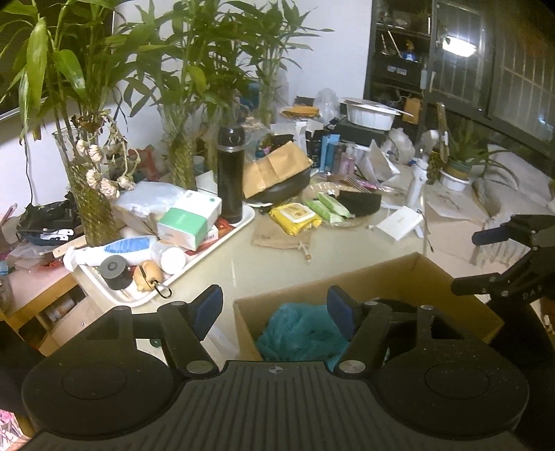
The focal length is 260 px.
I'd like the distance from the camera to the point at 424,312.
9 cm.
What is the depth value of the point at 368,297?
31 cm.
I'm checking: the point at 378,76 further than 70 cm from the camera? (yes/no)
Yes.
